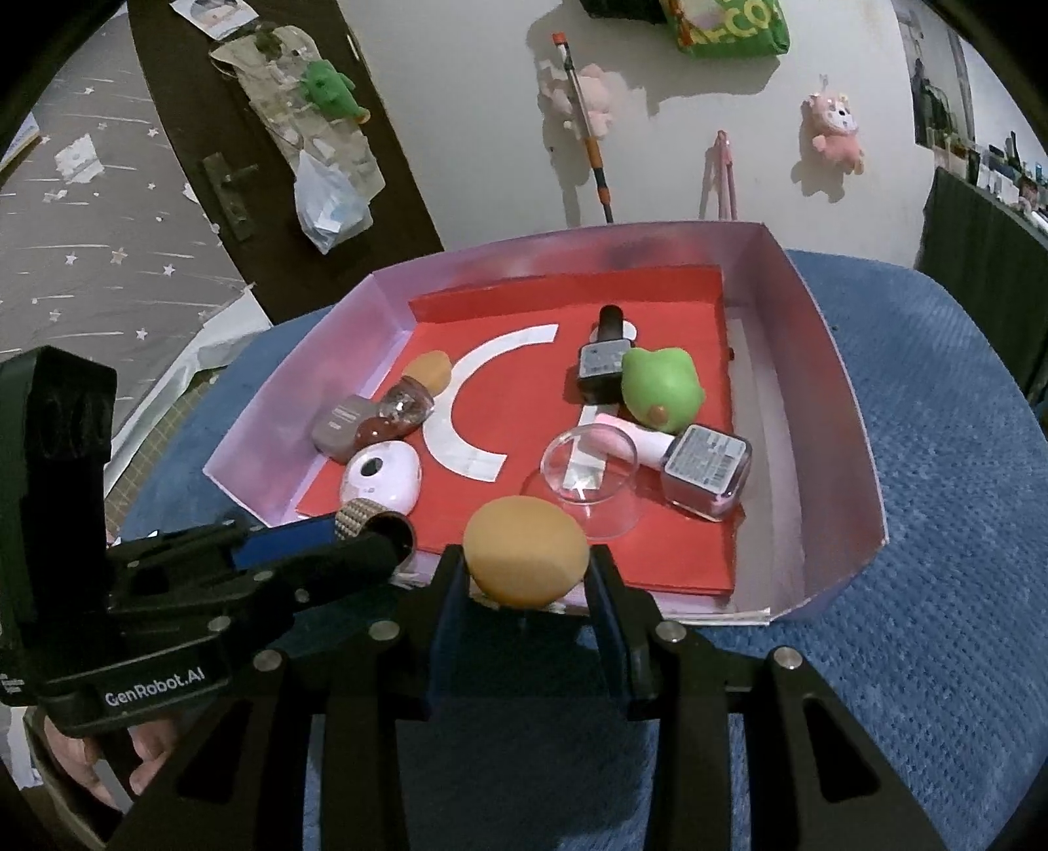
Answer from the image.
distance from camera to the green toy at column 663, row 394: 17.0 centimetres
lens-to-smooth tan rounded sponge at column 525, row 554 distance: 10.9 centimetres
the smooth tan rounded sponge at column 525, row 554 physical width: 3.5 centimetres
